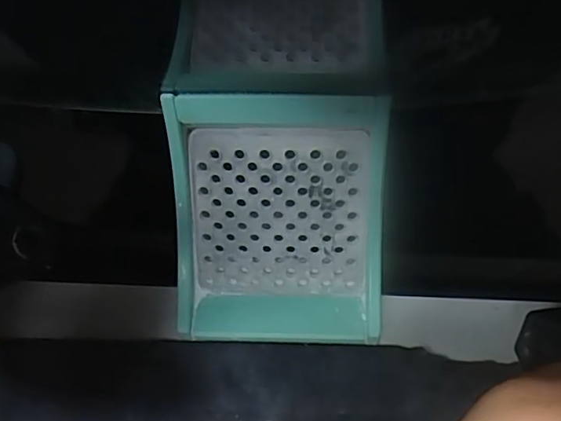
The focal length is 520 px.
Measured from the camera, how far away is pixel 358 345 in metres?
0.191

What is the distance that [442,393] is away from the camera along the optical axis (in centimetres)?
18.2

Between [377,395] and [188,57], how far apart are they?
0.137 m

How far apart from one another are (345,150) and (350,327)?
6.5 cm

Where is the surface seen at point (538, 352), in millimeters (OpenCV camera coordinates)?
(79, 43, 161)

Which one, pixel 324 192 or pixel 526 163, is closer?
pixel 324 192

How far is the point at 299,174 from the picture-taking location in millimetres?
187

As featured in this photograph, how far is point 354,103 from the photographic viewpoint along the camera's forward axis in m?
0.168

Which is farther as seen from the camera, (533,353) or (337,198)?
(337,198)

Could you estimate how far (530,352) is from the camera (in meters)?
0.163

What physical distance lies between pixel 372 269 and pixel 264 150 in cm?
5.8

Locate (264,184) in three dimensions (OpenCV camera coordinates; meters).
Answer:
(-0.006, -0.009, 0.189)

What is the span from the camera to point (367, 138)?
7.14 inches

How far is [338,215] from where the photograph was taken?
0.191 metres

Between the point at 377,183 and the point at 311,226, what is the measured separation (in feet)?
0.096

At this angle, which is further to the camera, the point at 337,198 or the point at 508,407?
the point at 337,198

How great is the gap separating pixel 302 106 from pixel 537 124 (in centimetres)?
43.9

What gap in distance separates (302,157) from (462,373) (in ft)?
0.314

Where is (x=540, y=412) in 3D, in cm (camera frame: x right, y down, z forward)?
(4.0, 3.1, 8.0)

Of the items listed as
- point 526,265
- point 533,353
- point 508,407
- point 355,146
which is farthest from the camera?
point 526,265

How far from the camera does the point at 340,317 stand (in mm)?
194

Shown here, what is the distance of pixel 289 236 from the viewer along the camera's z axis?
0.639 ft

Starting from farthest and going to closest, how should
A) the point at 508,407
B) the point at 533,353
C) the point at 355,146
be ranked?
1. the point at 355,146
2. the point at 533,353
3. the point at 508,407
